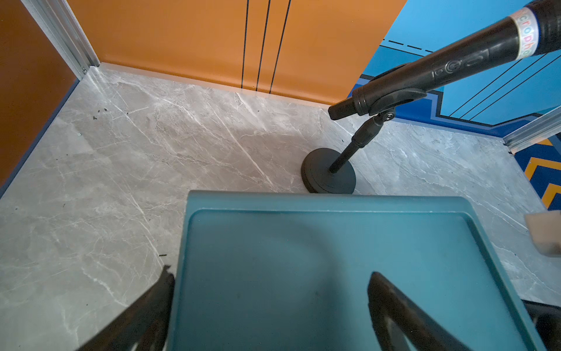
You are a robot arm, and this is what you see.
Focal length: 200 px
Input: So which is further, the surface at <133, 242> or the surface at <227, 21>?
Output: surface at <227, 21>
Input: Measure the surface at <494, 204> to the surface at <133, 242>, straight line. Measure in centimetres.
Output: 75.9
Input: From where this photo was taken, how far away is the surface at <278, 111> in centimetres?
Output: 45.9
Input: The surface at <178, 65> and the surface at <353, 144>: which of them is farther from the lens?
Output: surface at <178, 65>
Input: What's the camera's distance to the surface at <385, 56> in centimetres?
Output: 43.0
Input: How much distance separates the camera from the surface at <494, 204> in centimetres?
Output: 47.2
